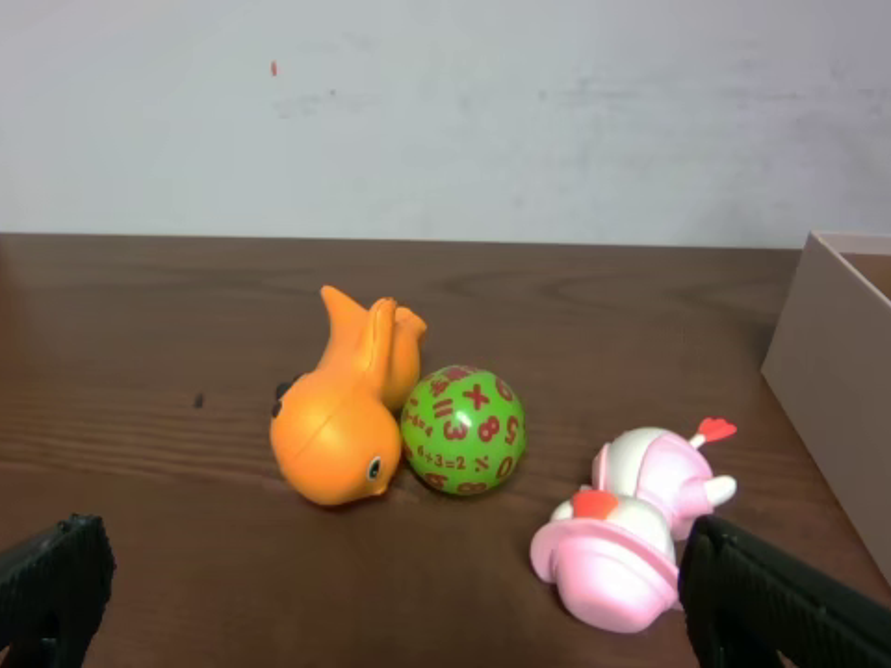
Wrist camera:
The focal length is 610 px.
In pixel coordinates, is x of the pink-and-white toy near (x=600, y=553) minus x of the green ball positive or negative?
positive
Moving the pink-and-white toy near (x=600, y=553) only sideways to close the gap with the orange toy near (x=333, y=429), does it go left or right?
left
